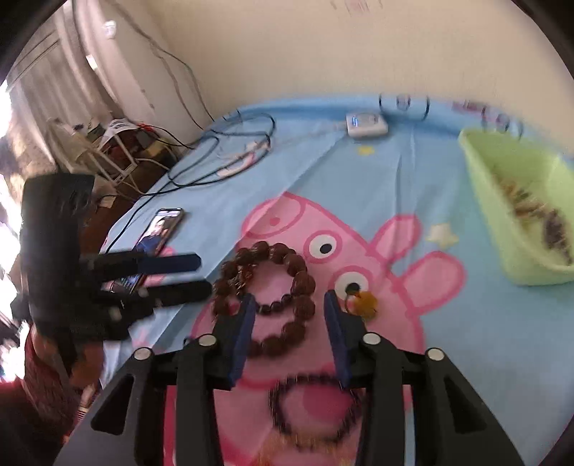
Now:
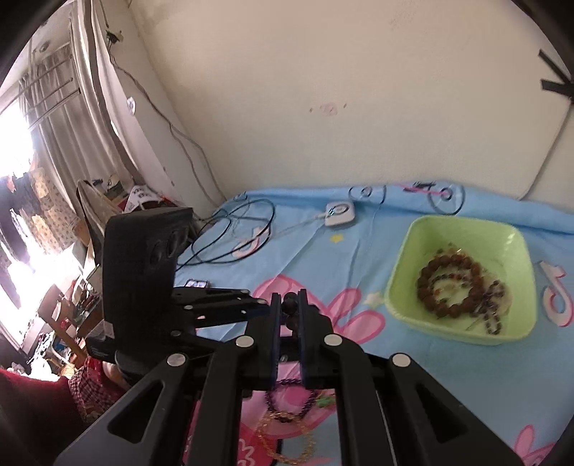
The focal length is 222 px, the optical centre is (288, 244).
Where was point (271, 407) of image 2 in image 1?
[280, 421]
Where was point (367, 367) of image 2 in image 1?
on the gripper
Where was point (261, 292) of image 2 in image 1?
[259, 216]
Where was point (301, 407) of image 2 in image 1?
[336, 423]
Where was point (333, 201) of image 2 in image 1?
[355, 110]
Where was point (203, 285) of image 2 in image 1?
[176, 214]
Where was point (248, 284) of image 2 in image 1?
[239, 207]
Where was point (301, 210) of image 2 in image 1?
[312, 122]
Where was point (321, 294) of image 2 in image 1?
[357, 222]
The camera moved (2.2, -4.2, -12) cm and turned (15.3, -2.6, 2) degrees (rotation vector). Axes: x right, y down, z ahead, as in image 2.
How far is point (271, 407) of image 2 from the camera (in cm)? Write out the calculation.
Match in image 1: (280, 421)
Lens distortion: too large to triangulate
Depth: about 19.1 cm
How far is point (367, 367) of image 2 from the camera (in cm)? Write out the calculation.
Match in image 1: it moves with the camera, so can't triangulate
Depth: about 6.2 cm
